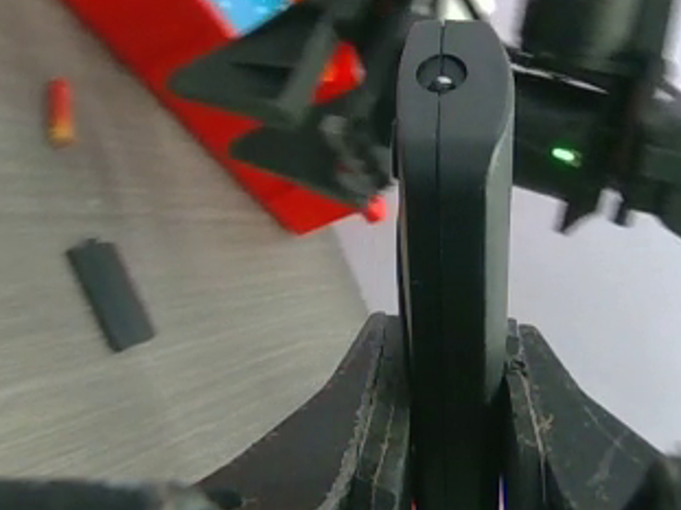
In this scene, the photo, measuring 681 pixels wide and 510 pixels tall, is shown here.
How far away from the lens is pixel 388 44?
41.1 cm

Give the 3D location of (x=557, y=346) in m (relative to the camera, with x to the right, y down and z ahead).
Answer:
(0.213, 0.090, 0.826)

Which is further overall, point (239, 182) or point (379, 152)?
point (239, 182)

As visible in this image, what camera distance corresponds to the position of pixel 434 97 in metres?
0.10

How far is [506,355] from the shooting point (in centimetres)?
11.6

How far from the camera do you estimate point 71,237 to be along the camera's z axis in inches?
18.07

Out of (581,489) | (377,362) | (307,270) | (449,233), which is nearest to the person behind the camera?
(581,489)

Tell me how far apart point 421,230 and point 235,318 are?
0.49 meters

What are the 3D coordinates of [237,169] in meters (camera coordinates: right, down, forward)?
(-0.075, -0.065, 0.667)

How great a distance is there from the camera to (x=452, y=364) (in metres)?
0.11

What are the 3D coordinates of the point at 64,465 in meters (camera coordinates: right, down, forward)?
(-0.114, 0.088, 0.384)

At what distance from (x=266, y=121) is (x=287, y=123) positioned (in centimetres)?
1.3

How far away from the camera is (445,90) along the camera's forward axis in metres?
0.10

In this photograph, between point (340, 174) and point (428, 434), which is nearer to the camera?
point (428, 434)

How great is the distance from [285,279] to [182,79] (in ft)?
0.91

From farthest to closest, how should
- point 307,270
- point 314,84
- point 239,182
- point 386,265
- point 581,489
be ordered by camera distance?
point 386,265, point 307,270, point 239,182, point 314,84, point 581,489

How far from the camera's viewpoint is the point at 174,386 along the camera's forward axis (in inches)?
18.95

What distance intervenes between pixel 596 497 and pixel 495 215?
36mm

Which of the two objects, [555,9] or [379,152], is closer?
[555,9]

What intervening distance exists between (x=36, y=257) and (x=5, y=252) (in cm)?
1.8

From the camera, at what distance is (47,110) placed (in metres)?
0.49

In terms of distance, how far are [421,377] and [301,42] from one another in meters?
0.32

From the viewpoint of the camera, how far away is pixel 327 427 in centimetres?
9.4
